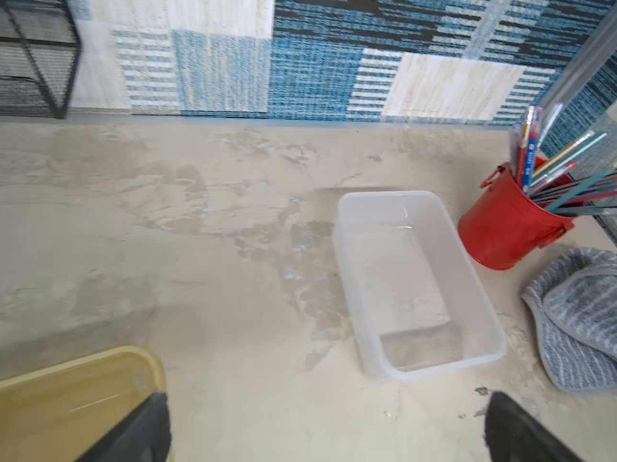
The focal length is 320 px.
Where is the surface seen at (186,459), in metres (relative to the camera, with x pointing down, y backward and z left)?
(0.173, -0.273, 0.097)

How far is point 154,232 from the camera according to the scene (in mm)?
376

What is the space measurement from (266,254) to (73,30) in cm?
32.9

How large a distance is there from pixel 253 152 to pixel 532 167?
356mm

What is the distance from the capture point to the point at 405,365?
337 mm

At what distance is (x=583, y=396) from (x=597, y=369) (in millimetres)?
43

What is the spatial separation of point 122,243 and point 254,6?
0.312 metres

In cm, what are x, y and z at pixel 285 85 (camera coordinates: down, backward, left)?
(-21.3, -50.1, 3.5)

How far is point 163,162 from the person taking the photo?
1.417ft

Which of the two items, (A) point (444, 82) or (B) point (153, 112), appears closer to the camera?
(B) point (153, 112)

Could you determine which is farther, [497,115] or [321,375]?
[497,115]

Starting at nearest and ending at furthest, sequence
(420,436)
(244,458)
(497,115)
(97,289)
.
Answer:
1. (244,458)
2. (420,436)
3. (97,289)
4. (497,115)

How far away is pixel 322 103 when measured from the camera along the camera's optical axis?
1.761 ft

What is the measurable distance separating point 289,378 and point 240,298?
9.1 centimetres

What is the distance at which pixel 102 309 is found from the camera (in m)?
0.325

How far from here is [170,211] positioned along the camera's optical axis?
1.291 feet

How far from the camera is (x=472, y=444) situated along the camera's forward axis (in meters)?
0.307

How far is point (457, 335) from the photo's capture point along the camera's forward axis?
1.196 feet

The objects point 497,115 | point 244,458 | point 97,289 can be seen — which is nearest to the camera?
point 244,458

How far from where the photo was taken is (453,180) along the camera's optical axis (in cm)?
50.9

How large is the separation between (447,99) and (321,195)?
12.89 inches

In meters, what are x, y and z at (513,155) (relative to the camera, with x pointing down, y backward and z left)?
(-0.081, -0.349, -0.234)

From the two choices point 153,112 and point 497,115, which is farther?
point 497,115
